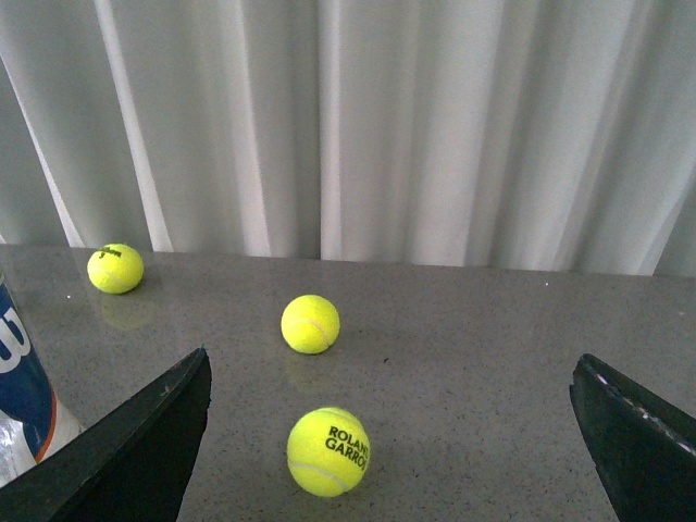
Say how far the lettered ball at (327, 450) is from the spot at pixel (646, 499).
28.0 cm
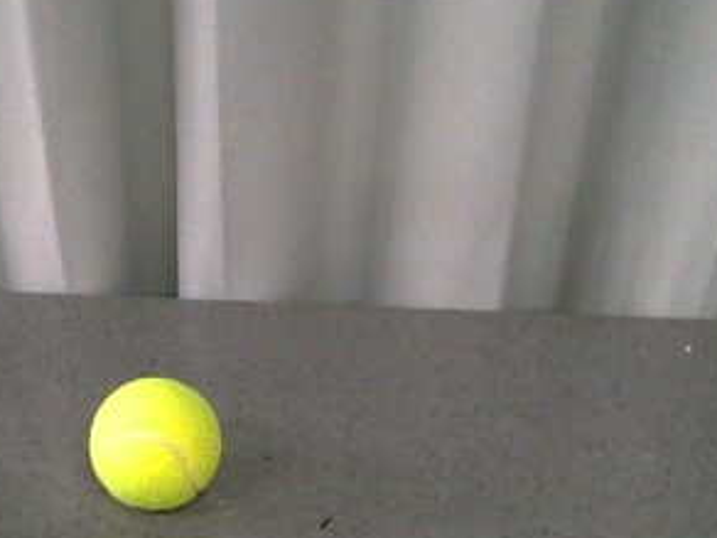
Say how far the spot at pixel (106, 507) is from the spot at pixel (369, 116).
32.1 cm
